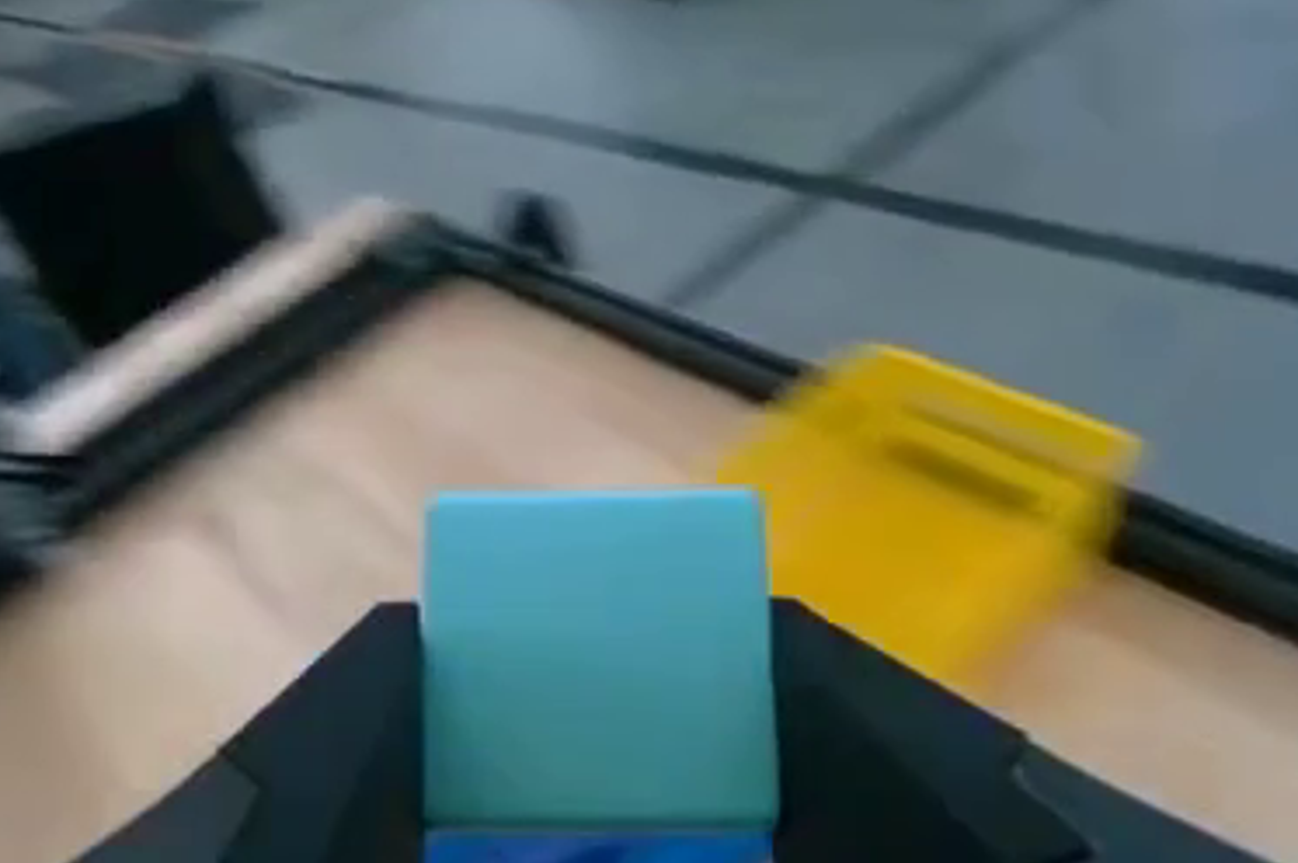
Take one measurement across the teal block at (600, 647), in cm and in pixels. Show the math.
Physical size ≈ 2.8 cm
Edge pixels: (600, 492), (600, 826)
Size in pixels = 826 − 492 = 334 px
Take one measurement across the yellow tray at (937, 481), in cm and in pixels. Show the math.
Physical size ≈ 12.4 cm
Edge pixels: (772, 415), (1078, 582)
Size in pixels = √((1078 − 772)² + (582 − 415)²) = 349 px
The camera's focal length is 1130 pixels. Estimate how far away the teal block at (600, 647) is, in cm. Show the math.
Depth = focal length × physical size / size in pixels = 1130 × 2.8 / 334 = 9.5 cm
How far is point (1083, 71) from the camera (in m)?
2.359
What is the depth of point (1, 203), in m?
2.563
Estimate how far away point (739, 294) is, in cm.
214.9
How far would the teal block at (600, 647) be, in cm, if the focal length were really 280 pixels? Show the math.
Depth = focal length × physical size / size in pixels = 280 × 2.8 / 334 = 2.3 cm
